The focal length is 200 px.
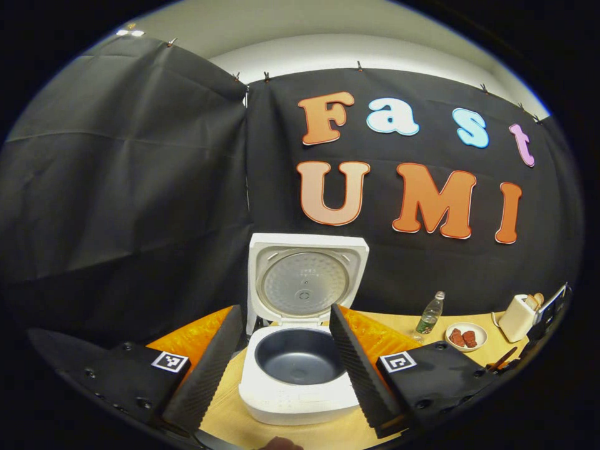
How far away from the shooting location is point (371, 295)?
83.6 cm

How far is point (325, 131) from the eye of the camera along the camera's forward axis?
877 millimetres

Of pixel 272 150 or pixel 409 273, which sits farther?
pixel 272 150

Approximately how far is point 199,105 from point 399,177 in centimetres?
96.5

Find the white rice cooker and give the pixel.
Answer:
[297, 391]

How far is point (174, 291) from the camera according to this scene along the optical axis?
626 millimetres

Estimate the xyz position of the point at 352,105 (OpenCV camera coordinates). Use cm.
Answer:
(27.1, -65.5, 79.1)

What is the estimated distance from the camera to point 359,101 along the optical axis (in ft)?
2.527

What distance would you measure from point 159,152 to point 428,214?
1.055m

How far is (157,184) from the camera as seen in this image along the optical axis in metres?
0.542

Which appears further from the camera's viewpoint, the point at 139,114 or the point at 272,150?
the point at 272,150

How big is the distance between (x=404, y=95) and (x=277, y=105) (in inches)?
28.18

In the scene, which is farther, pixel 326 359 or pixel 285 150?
pixel 285 150

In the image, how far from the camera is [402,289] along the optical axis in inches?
30.13

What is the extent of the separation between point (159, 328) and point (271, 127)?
1.251 meters

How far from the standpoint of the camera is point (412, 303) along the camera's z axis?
738 millimetres

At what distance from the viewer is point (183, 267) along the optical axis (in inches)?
26.77

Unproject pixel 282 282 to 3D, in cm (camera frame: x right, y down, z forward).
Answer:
(-3.7, 14.8, 43.2)
